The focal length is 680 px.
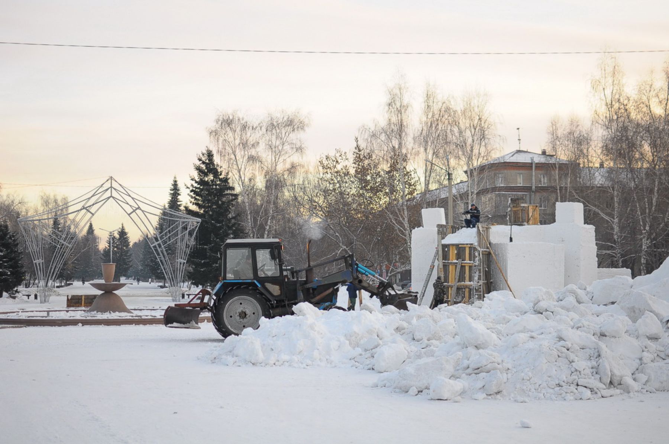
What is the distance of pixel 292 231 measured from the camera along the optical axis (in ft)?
168

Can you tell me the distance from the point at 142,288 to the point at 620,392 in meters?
60.1

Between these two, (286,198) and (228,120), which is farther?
(286,198)

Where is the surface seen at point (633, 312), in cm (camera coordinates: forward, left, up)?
(1046, -464, -140)

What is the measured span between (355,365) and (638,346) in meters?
3.92

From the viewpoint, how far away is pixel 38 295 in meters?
38.8

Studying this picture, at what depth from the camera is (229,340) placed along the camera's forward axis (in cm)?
1104

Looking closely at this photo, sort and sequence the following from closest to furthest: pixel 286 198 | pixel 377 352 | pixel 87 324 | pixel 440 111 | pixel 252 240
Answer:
pixel 377 352 → pixel 252 240 → pixel 87 324 → pixel 440 111 → pixel 286 198

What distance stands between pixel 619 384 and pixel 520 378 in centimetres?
131

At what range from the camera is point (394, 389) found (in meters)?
8.30

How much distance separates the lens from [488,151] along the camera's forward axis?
3384 cm

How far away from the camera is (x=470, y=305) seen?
13.2 m

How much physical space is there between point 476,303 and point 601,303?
2.59m

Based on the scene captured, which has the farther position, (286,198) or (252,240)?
(286,198)

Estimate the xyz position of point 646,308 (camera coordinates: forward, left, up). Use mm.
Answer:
(10219, -4721, -1310)

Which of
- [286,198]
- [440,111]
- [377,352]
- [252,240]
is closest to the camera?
[377,352]

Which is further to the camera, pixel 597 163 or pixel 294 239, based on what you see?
pixel 294 239

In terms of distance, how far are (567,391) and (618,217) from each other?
26972 mm

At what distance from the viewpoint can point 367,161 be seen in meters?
38.8

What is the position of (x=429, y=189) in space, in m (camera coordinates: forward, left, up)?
(36.31, -5.09, 1.76)

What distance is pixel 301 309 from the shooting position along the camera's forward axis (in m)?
12.0

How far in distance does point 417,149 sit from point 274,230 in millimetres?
17268

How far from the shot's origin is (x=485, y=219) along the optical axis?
3350 cm
